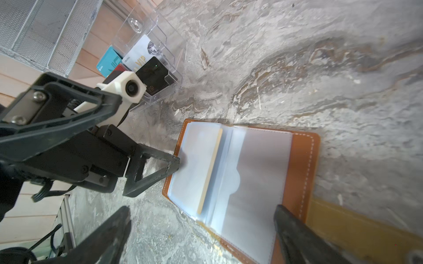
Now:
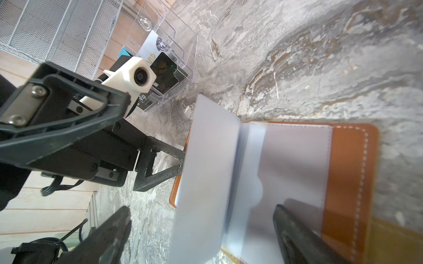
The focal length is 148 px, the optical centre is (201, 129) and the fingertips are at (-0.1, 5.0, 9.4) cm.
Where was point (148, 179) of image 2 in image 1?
[138, 183]
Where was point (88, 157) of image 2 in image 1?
[81, 160]
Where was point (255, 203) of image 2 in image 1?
[233, 191]
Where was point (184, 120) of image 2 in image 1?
[174, 122]
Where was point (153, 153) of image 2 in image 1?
[143, 159]
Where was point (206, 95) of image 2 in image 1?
[196, 100]
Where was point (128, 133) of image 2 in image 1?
[119, 140]
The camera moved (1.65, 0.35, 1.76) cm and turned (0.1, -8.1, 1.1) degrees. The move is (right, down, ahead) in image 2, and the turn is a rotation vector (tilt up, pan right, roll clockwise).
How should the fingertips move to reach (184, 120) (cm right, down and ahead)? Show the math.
Same point in image 1: (174, 122)
Lens distortion: small
Corrected for the turn = (174, 122) rotated by (-0.1, 8.1, -1.1) degrees = (195, 123)
Shift in x = 195 - 184 = 11 px
Pixels from centre = 195 - 201 = -6 px
Depth = (focal length * move right - pixels from centre * move ahead) / shift = (148 * 1.65 - (-6) * 1.76) / 11 = (244.2 - (-10.56)) / 11 = 254.76 / 11 = 23.2 cm
Right of the camera = (x - centre x) * depth / focal length = (184 - 201) * 23.2 / 148 = -2.7 cm
Down from the camera = (y - centre y) * depth / focal length = (120 - 129) * 23.2 / 148 = -1.4 cm
From the fingertips = (right, down, depth) - fingertips = (-2.7, -1.4, 23.2) - (-0.1, 5.0, 9.4) = (-2.6, -6.4, 13.8) cm
Between the fingers? no
